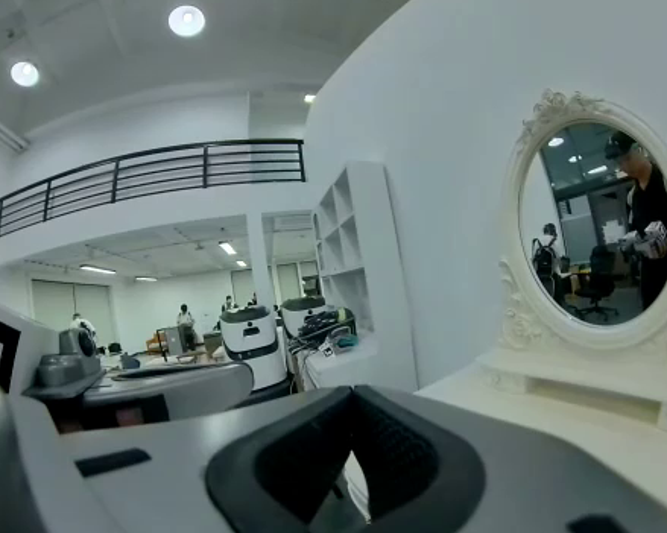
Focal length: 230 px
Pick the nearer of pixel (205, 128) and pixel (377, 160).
Pixel (377, 160).
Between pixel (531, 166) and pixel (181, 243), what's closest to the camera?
Pixel (531, 166).
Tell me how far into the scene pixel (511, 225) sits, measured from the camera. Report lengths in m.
Around 0.61 m.
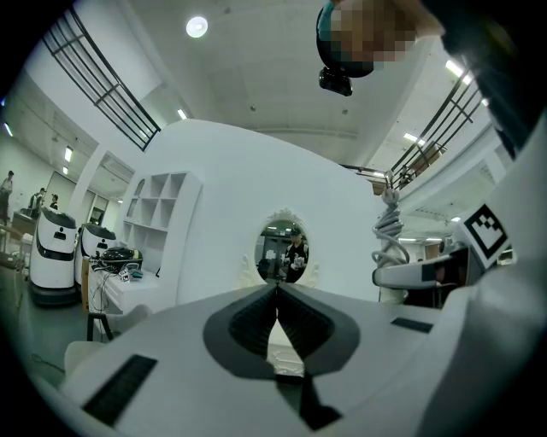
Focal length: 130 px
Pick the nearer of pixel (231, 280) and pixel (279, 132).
Pixel (231, 280).
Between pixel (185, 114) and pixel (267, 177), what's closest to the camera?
Pixel (267, 177).
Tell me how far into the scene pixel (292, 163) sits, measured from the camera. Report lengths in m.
Around 1.32 m.
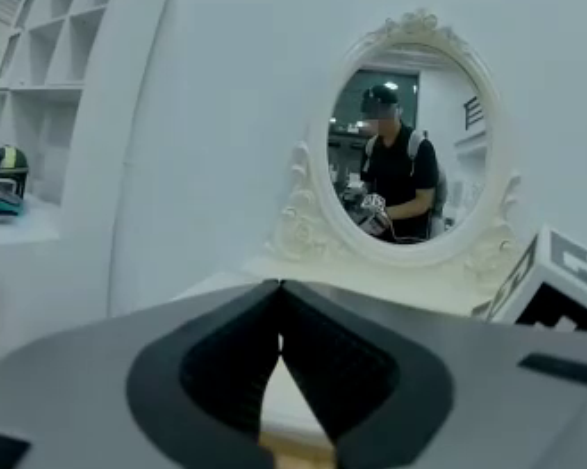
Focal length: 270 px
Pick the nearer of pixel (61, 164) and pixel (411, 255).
Pixel (411, 255).
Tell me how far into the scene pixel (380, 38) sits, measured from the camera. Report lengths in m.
Around 0.59 m.
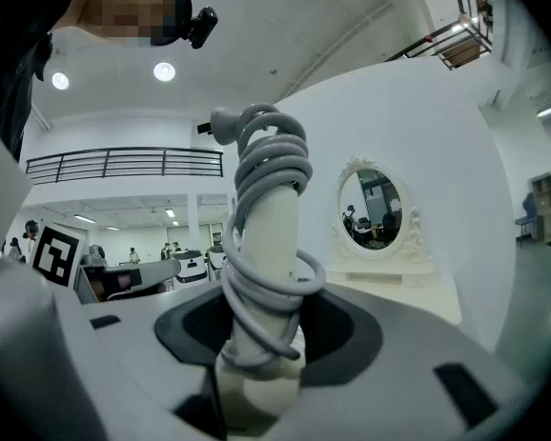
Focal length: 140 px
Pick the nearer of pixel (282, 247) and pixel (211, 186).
Pixel (282, 247).
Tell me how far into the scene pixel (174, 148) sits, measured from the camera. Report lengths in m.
Around 3.14 m.
